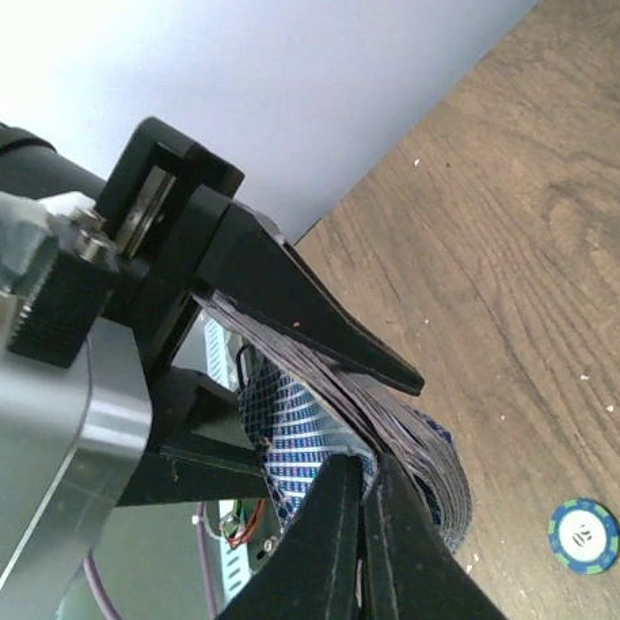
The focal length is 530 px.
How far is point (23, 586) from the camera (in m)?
0.074
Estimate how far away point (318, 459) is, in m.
0.131
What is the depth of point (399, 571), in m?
0.058
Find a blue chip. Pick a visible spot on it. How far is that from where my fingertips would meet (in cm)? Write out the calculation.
Where the fingertips would meet: at (361, 485), depth ≈ 9.5 cm
Blue chip: at (582, 528), depth ≈ 30.3 cm
Ahead = object depth − fingertip depth = 30.3 − 9.5 = 20.8 cm
Right of the fingertips ≈ 13.1 cm
Down from the fingertips ≈ 10.1 cm
Total distance = √(ahead² + right² + down²) = √(20.8² + 13.1² + 10.1²) = 26.6 cm
